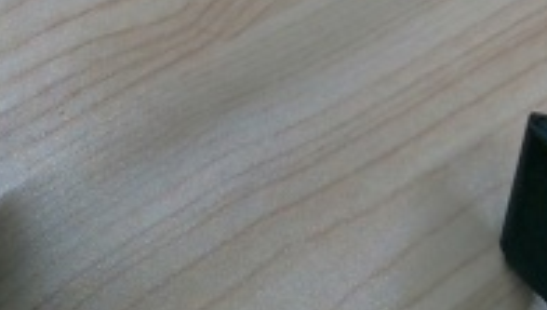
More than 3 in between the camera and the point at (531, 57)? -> Yes.
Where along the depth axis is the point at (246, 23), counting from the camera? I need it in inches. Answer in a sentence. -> The estimated depth of the point at (246, 23) from the camera is 5.0 in.
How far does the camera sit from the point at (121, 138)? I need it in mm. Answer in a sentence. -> From the viewpoint of this photo, the point at (121, 138) is 113 mm away.
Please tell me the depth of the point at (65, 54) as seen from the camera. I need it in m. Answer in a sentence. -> From the lens, the point at (65, 54) is about 0.117 m away.
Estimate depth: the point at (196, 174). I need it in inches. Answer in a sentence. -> The range from the camera to the point at (196, 174) is 4.4 in.
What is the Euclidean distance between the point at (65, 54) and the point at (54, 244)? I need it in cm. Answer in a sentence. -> The direct distance between the point at (65, 54) and the point at (54, 244) works out to 3.8 cm.
